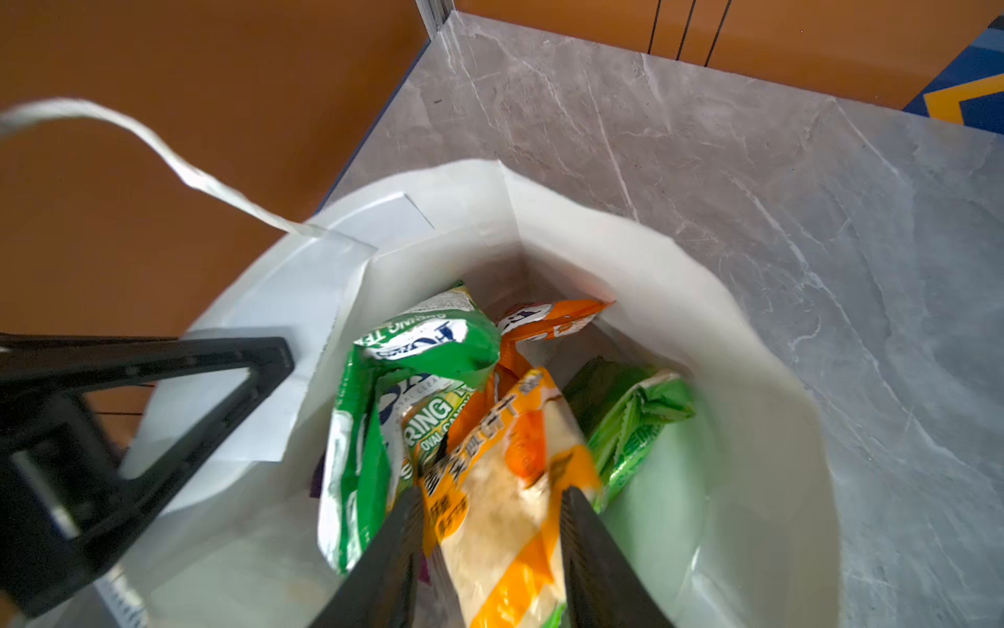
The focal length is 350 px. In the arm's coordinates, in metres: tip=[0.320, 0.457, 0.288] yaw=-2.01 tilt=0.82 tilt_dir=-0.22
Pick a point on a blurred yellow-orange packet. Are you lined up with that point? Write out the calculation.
Blurred yellow-orange packet: pixel (505, 516)
Where the gripper would land if lowered straight down: (517, 489)
Offset right in the image: about -0.005 m
Offset up in the image: about -0.008 m
Image right, in the arm's axes = (cos(yaw), sin(yaw)) = (cos(-2.01), sin(-2.01)) = (-0.425, -0.905)
Image up, in the arm's axes = (-sin(yaw), cos(yaw)) = (0.905, -0.425)
Move = offset right * image right + offset up * image up = -0.005 * (-0.425, -0.905) + (-0.008) * (0.905, -0.425) = (-0.005, 0.008) m
New position = tip + move = (0.320, 0.457) + (-0.005, 0.008) = (0.315, 0.465) m
Length of the move = sqrt((-0.005)^2 + 0.008^2) = 0.009 m
Lined up (within 0.02 m)? 0.009 < 0.02, so yes
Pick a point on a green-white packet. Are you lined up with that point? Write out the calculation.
Green-white packet: pixel (375, 436)
Where the gripper would land if lowered straight down: (517, 489)
Offset right in the image: about -0.051 m
Offset up in the image: about 0.018 m
Image right, in the arm's axes = (cos(yaw), sin(yaw)) = (cos(-2.01), sin(-2.01)) = (-0.425, -0.905)
Image up, in the arm's axes = (-sin(yaw), cos(yaw)) = (0.905, -0.425)
Move = offset right * image right + offset up * image up = -0.051 * (-0.425, -0.905) + 0.018 * (0.905, -0.425) = (0.038, 0.039) m
New position = tip + move = (0.320, 0.457) + (0.038, 0.039) = (0.358, 0.496) m
Length of the move = sqrt(0.038^2 + 0.039^2) = 0.054 m
Lined up (within 0.02 m)? 0.054 >= 0.02, so no
